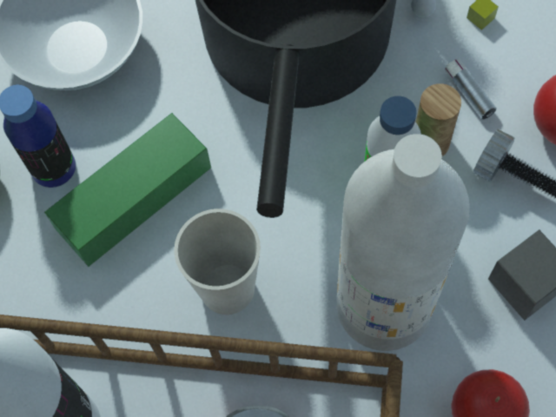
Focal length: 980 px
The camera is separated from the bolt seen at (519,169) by 916 mm.
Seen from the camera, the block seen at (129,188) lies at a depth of 906 mm.
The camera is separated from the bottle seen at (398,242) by 659 mm.
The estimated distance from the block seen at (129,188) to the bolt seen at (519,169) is 362 mm.
